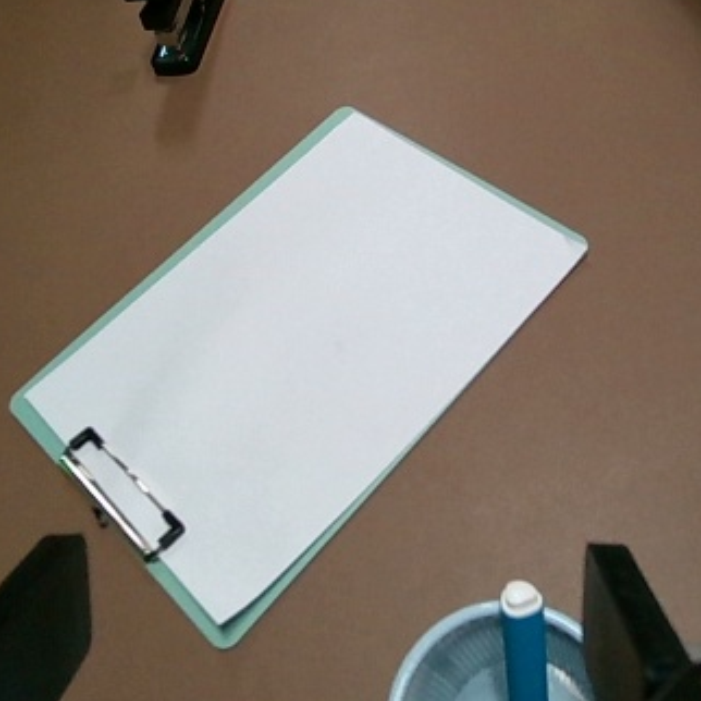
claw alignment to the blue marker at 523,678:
Right 0.057 m and down 0.110 m.
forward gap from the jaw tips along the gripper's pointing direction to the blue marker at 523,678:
0.128 m.
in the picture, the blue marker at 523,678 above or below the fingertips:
Below.
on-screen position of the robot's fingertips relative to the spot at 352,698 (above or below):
Above.
